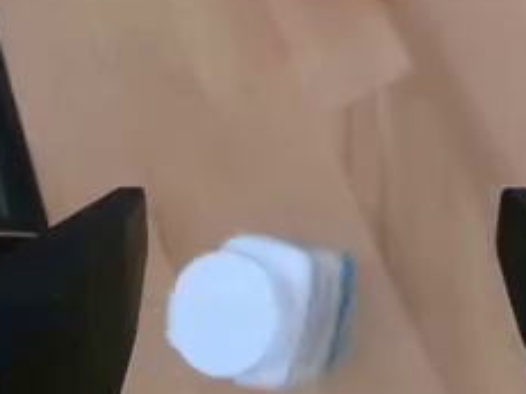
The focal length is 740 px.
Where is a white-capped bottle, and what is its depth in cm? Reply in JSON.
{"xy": [256, 317], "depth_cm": 22.9}
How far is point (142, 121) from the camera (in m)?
0.362
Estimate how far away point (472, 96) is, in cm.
30.0
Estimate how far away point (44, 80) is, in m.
0.394
